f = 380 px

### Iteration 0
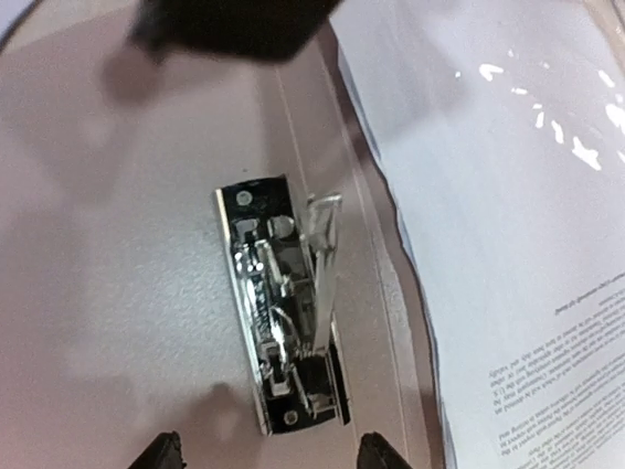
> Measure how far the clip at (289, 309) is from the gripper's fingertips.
54 mm
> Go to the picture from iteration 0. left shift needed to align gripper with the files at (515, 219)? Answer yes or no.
No

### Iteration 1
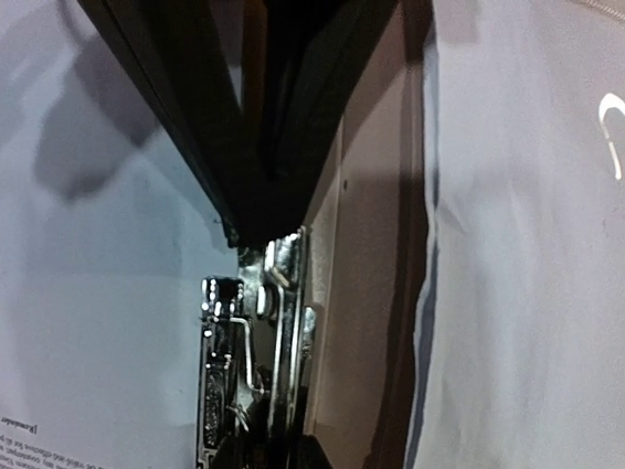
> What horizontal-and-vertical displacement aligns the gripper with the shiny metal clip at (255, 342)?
Left 4 mm; up 29 mm
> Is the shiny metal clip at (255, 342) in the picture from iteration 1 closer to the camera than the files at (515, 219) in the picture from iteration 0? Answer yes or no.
Yes
